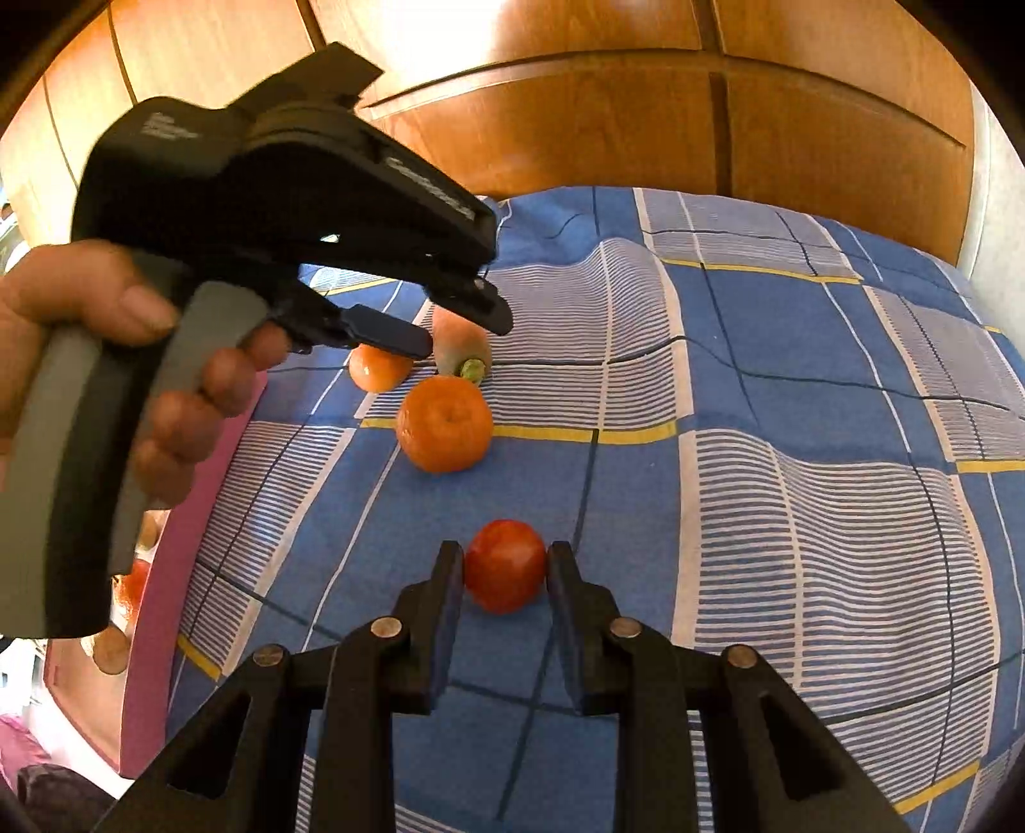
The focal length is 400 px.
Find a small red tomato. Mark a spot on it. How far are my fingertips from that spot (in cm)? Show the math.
Where the fingertips would meet: at (507, 555), depth ≈ 12.9 cm
Small red tomato: at (503, 565), depth ≈ 11.4 cm
Forward = object depth - fingertip depth = 11.4 - 12.9 = -1.5 cm
Right of the fingertips ≈ -0.1 cm
Down from the fingertips ≈ -0.1 cm
Distance = √(forward² + right² + down²) = √((-1.5)² + (-0.1)² + (-0.1)²) = 1.5 cm
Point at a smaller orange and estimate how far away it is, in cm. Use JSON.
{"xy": [375, 371], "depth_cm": 20.4}
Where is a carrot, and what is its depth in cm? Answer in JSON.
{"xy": [460, 342], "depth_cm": 19.1}
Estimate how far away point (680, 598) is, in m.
0.112
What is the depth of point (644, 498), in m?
0.139
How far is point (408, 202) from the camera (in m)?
0.085
